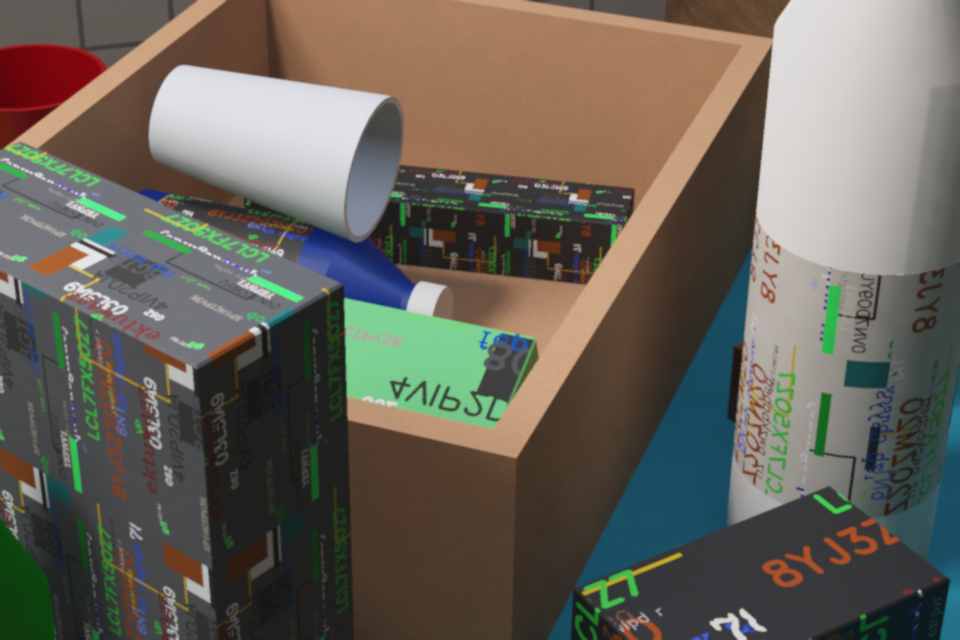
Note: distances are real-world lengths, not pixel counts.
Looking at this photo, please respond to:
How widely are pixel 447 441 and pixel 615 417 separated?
14.7cm

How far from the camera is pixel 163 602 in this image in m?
0.60

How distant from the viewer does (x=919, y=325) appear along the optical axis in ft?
2.46

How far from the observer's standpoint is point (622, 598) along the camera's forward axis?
0.69m

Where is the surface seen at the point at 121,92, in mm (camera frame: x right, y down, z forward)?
(-176, -112, 959)

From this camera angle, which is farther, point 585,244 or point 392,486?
point 585,244

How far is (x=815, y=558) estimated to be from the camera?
2.338 ft

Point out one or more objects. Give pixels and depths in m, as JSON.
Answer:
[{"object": "cup", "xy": [283, 144], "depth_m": 0.896}]

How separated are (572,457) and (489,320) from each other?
9.15 inches

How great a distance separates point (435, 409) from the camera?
0.79 m

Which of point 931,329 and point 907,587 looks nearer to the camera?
point 907,587

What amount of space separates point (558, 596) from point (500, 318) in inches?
9.16

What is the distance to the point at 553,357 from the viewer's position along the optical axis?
748mm

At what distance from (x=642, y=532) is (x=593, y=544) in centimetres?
2.6

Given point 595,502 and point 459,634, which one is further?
point 595,502

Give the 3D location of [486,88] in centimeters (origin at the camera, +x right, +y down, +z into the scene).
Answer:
(0.4, -12.7, 107.1)

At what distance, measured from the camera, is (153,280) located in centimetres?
57.8

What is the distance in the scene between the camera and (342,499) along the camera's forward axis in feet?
2.02
